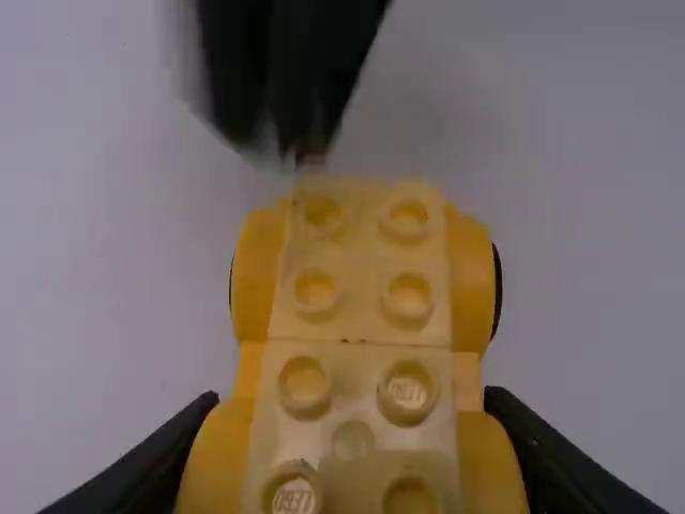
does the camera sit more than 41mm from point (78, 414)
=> yes
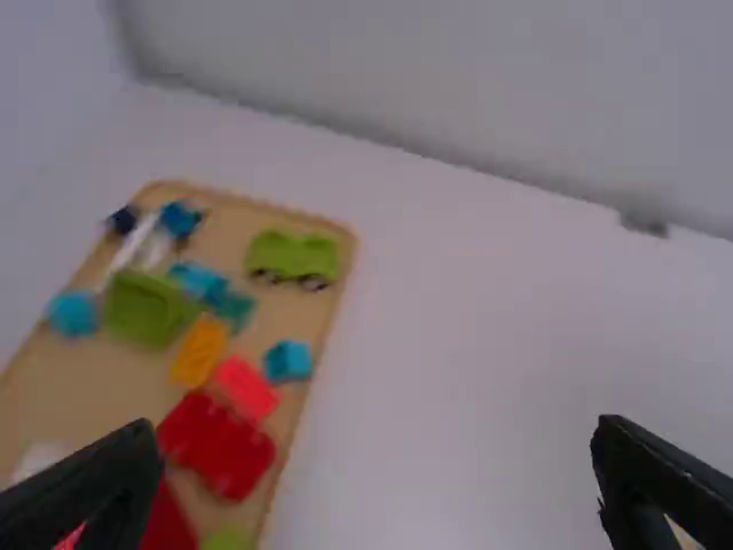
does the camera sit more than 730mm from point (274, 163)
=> no
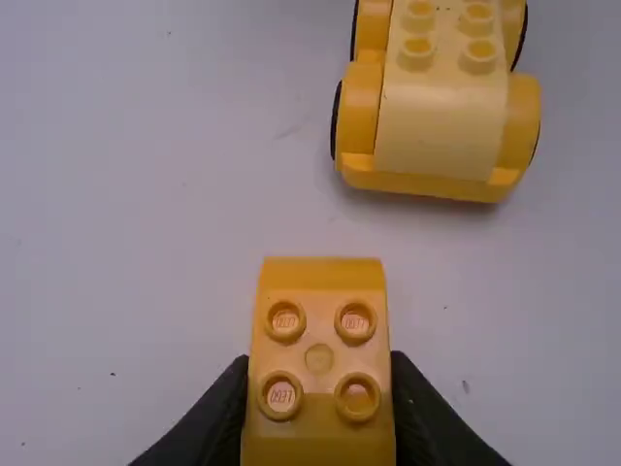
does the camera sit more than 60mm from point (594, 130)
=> yes
